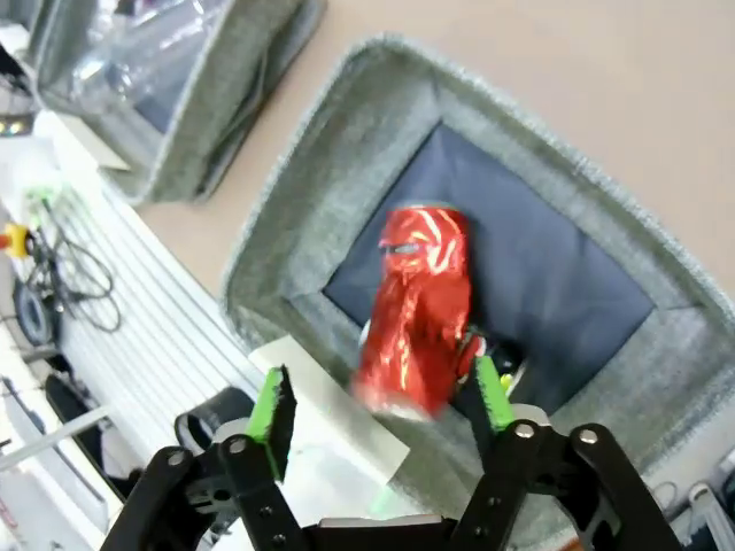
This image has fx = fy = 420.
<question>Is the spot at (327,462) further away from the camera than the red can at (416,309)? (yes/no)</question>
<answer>yes</answer>
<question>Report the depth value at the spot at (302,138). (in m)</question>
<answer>0.228 metres or so.</answer>
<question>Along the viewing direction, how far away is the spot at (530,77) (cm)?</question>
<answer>The camera is 26.2 centimetres from the spot at (530,77).</answer>
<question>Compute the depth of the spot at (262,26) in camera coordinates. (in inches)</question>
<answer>It's about 10.2 inches away.</answer>
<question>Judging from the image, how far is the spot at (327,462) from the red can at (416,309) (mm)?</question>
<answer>Somewhere around 374 millimetres.</answer>
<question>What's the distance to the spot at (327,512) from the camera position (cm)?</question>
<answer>The spot at (327,512) sits about 46.1 centimetres away.</answer>
